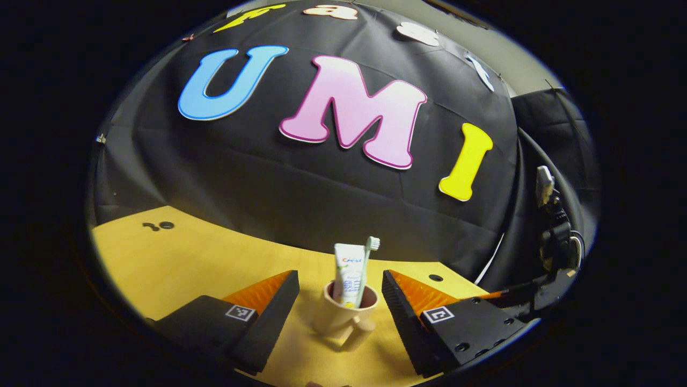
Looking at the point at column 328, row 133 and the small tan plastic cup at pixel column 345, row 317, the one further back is the point at column 328, row 133.
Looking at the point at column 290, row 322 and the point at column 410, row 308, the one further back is the point at column 290, row 322.
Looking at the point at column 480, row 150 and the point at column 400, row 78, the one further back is the point at column 480, row 150.
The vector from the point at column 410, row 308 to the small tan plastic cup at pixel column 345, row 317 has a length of 132 millimetres.
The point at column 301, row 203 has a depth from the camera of 454 millimetres.
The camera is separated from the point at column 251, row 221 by 447 millimetres.
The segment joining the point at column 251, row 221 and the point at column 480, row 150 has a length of 817 millimetres.
